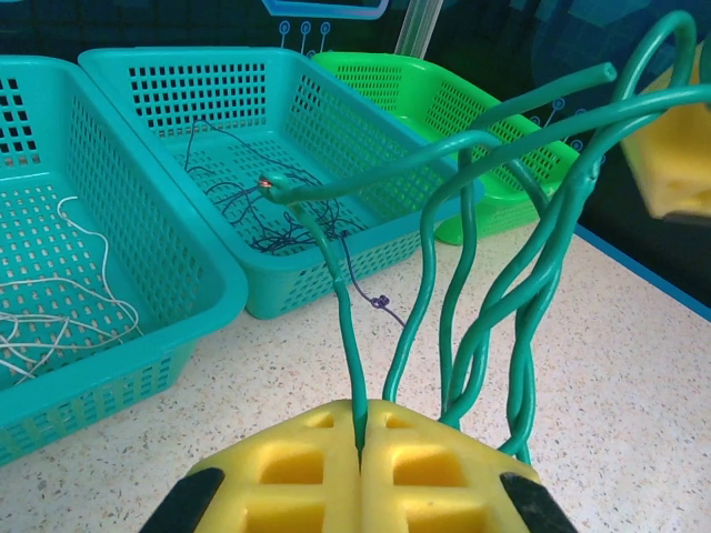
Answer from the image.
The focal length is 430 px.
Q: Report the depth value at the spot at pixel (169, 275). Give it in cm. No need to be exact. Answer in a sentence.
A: The camera sees the spot at pixel (169, 275) at a depth of 30 centimeters.
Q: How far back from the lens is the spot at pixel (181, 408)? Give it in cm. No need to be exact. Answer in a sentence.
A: The scene depth at the spot at pixel (181, 408) is 30 centimeters.
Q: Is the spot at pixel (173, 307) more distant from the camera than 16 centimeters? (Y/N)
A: Y
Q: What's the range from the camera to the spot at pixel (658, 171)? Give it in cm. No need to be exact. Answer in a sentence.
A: The spot at pixel (658, 171) is at a depth of 10 centimeters.
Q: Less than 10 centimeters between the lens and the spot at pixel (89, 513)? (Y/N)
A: N
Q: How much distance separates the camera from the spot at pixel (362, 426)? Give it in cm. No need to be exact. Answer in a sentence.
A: The spot at pixel (362, 426) is at a depth of 8 centimeters.
